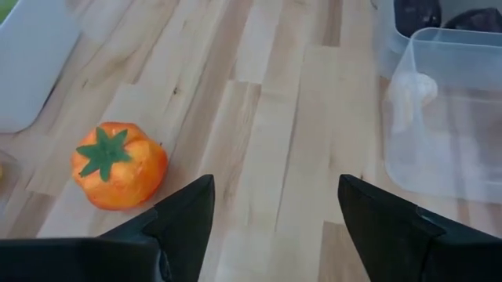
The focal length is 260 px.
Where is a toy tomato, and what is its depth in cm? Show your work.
Location: (119, 159)
Edges: (87, 135), (149, 197)
Span in the image = √((149 − 87)² + (197 − 135)²) = 88 px
True span ≈ 7.3 cm
Distance from the camera = focal length × true span / span in the image = 260 × 7.3 / 88 = 21.6 cm
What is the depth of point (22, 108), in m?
0.276
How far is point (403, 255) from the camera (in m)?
0.067
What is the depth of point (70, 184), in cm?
26.1
